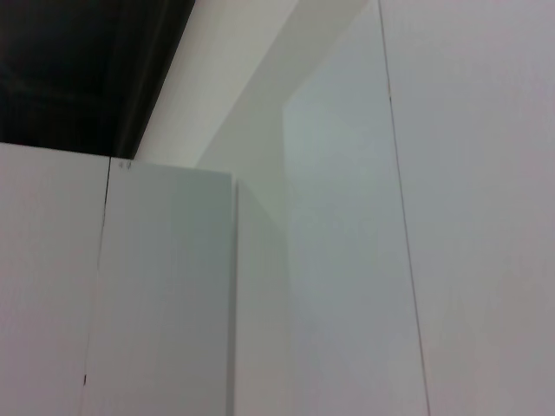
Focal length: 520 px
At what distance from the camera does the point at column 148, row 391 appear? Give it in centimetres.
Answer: 132.9
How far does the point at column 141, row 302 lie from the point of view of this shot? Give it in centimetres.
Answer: 139.5
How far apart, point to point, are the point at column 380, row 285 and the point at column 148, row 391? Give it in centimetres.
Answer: 80.3
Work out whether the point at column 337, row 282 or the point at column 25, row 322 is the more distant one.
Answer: point at column 25, row 322
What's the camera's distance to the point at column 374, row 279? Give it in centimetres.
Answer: 80.3
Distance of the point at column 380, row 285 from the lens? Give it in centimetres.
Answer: 78.6
